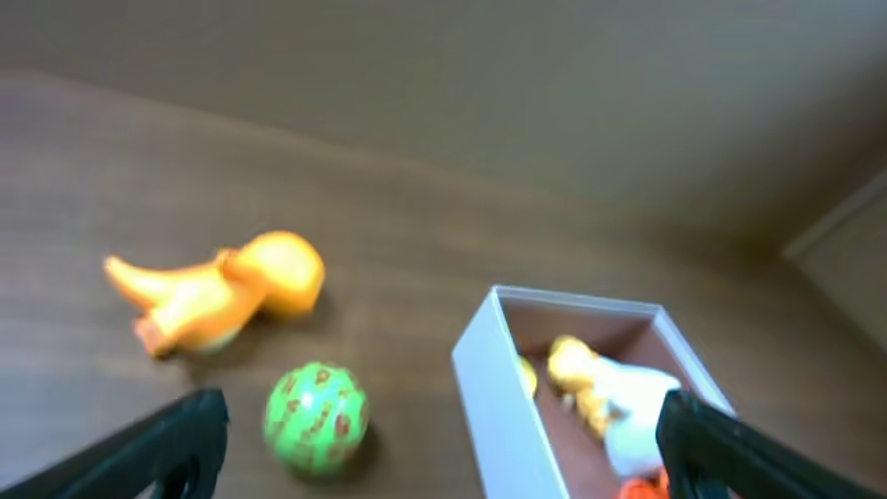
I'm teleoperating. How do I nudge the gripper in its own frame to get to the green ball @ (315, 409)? left 0.078 m, then down 0.131 m, then forward 0.128 m
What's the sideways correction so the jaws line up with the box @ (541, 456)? right 0.059 m
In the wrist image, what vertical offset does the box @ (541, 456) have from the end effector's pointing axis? down 0.164 m
